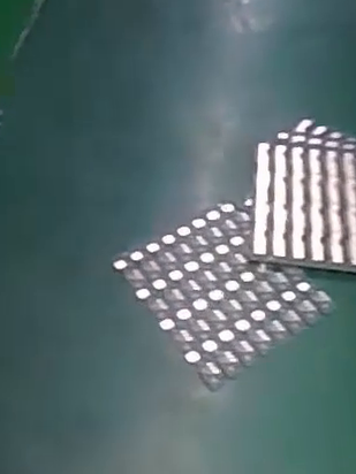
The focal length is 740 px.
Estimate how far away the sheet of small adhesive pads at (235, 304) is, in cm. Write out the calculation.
Endpoints: (178, 226), (271, 348)
Actual size ~ 9.3 cm
Size in the image = sqrt((271 - 178)**2 + (348 - 226)**2) = 153 px
Depth = focal length * actual size / size in the image = 740 * 9.3 / 153 = 45.0 cm
